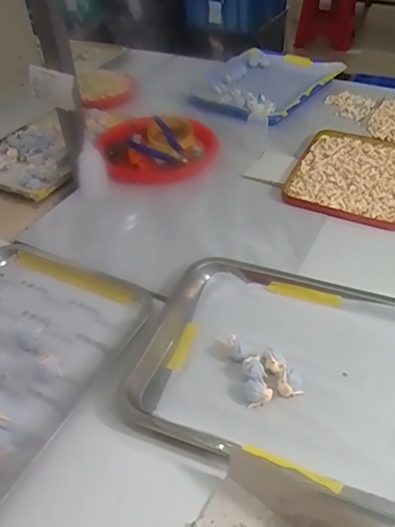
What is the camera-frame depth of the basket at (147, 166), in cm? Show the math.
Edges: (94, 145), (219, 145)
True size across the view ~ 23.2 cm
Apparent size = 219 - 94 = 125 px
Focal length ~ 490 px
Distance from the camera = focal length * true size / apparent size = 490 * 23.2 / 125 = 90.9 cm
